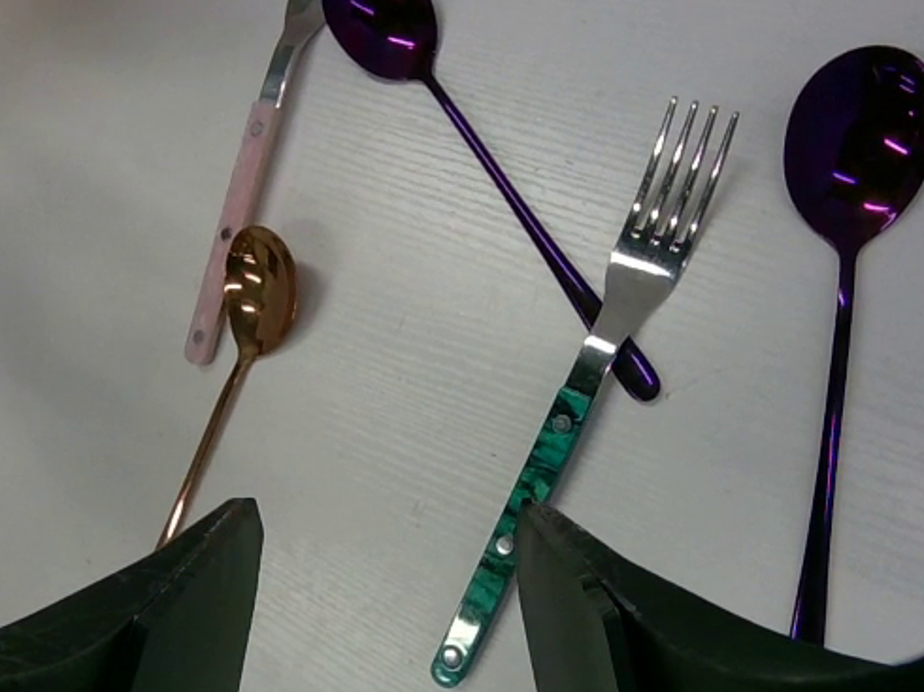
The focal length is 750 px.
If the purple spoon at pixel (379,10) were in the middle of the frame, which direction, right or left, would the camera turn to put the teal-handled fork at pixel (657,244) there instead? right
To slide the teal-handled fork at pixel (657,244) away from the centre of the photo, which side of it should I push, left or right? left
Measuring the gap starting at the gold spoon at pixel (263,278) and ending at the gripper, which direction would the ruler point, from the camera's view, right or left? right
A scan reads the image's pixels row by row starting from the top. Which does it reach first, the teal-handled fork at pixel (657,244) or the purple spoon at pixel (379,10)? the purple spoon
